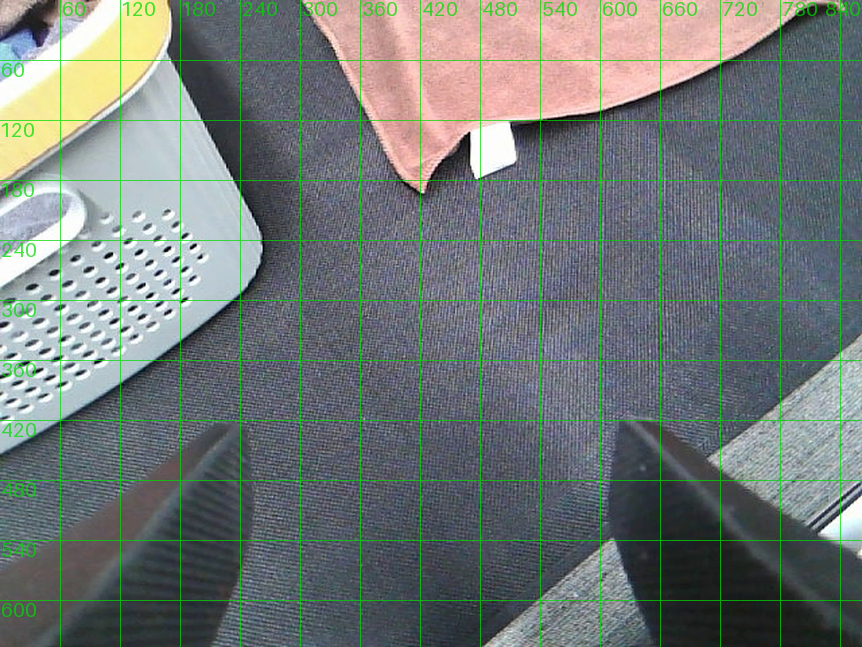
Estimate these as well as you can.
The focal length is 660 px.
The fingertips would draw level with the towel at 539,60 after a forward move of 37.8 cm.
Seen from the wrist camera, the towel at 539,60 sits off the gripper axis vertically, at 5.9 cm up.
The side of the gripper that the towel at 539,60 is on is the right.
